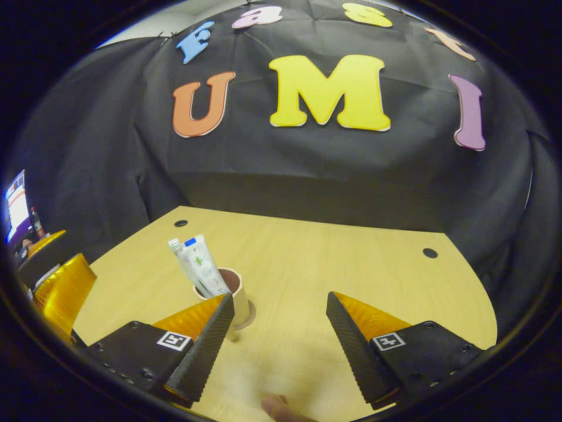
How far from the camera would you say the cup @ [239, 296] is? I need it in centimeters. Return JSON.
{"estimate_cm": 27.2}
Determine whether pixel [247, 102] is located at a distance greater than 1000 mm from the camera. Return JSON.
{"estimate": false}
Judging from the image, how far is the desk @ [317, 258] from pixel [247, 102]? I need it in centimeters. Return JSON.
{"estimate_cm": 54.9}
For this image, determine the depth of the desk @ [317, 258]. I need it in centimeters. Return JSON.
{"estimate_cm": 46.6}
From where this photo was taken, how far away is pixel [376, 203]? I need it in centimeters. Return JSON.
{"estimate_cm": 51.4}
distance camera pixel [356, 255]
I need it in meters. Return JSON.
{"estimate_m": 0.461}
